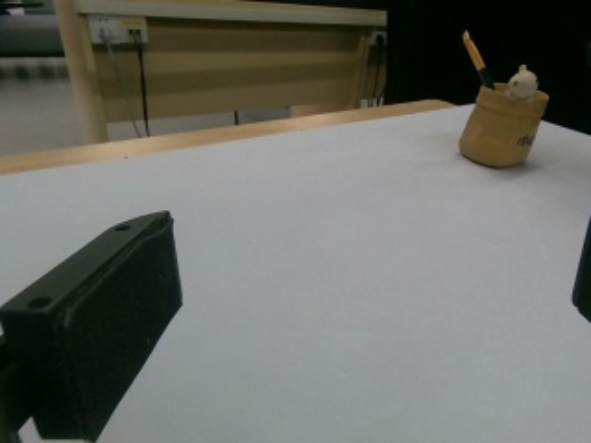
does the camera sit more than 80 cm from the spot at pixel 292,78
Yes
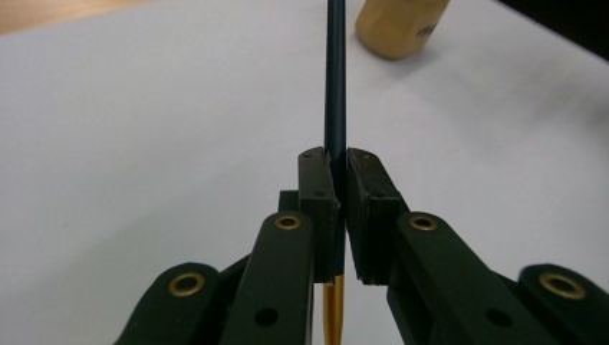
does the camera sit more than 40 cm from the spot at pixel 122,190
No
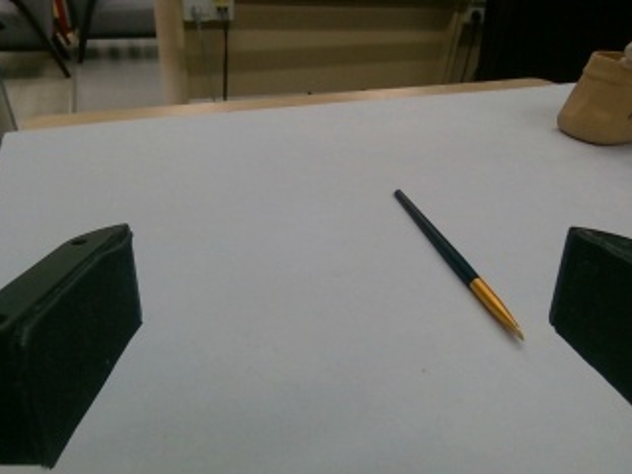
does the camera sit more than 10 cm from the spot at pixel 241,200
Yes
